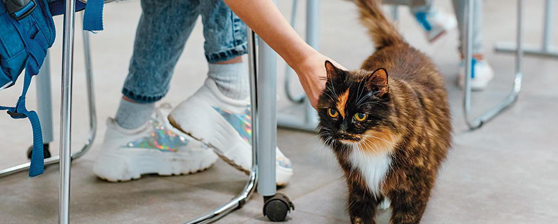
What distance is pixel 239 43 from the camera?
140cm

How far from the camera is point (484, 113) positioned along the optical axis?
1.91 metres

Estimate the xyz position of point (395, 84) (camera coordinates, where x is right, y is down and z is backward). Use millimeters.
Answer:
(191, -45, -1012)

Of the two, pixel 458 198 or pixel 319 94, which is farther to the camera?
pixel 458 198

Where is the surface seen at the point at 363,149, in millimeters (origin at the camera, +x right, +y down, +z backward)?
(135, 61, -992)

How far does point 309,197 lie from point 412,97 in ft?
1.41

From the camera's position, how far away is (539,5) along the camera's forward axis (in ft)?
13.3

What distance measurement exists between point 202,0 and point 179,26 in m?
0.08

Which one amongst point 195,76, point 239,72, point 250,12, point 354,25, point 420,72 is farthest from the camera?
point 354,25

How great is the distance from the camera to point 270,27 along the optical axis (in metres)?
1.00

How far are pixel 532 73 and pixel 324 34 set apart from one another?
109 centimetres

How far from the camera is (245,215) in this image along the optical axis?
1.28m

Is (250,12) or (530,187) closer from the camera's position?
(250,12)

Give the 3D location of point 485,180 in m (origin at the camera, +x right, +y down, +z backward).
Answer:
(0.48, 0.16, -1.44)

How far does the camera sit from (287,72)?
6.53 ft

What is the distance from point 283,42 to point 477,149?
86cm

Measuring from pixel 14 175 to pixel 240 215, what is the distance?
23.3 inches

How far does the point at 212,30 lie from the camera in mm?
1379

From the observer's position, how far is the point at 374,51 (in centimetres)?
139

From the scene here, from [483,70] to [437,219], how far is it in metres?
1.20

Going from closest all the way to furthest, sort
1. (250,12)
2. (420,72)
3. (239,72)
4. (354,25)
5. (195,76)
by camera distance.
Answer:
(250,12) → (420,72) → (239,72) → (195,76) → (354,25)

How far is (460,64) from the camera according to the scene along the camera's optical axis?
90.0 inches
